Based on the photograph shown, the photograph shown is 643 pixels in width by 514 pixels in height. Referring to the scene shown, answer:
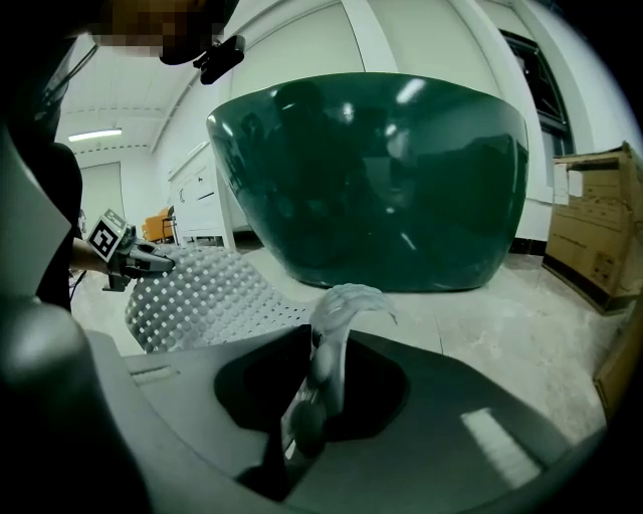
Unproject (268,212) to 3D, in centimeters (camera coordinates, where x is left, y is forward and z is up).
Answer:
(13.9, 38.1, 10.9)

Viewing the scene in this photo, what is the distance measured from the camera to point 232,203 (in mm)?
905

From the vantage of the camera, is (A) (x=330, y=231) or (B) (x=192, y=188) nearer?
(A) (x=330, y=231)

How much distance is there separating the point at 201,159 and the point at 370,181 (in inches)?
43.96

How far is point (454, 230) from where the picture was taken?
0.885ft

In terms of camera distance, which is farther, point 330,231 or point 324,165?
point 330,231

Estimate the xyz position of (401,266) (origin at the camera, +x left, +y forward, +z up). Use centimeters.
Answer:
(-20.5, 36.3, -3.4)

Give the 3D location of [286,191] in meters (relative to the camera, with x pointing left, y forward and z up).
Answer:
(0.080, 0.331, 0.144)

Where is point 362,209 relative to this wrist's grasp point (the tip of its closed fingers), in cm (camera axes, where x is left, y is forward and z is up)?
(-9.3, 20.1, 14.6)

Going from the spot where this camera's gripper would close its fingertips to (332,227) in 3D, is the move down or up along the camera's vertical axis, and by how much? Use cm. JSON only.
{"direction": "up", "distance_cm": 11.4}

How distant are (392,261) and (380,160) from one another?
237 mm

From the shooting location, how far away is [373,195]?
0.934 ft

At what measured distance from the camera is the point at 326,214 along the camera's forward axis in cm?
33.8

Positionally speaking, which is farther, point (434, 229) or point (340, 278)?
point (340, 278)

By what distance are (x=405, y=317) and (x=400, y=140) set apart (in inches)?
14.97

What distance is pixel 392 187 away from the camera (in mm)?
265

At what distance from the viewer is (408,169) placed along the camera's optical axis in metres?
0.240

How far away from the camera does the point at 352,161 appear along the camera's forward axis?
26.1 centimetres

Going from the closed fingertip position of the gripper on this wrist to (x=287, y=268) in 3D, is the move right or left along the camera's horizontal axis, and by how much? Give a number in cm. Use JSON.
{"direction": "left", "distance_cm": 10.9}

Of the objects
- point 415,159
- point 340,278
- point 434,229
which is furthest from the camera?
point 340,278

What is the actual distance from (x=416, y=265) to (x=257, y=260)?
0.768m

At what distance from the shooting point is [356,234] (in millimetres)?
345

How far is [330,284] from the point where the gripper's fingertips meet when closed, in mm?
376

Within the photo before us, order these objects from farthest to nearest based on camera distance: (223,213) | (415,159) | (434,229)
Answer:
(223,213), (434,229), (415,159)

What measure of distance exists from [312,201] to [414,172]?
216 mm

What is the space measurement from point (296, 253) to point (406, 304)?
0.338 meters

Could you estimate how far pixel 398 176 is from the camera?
25.2cm
